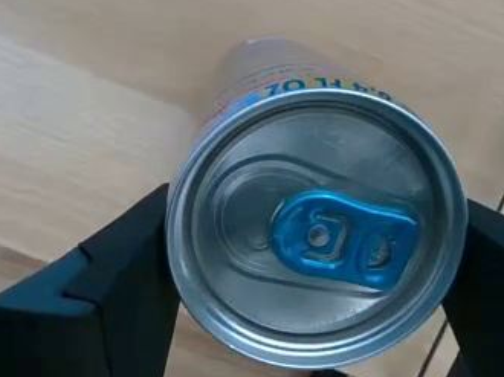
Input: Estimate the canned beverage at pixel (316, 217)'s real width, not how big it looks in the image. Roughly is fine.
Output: Around 5 cm
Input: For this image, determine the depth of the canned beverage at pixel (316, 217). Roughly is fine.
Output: Around 8 cm
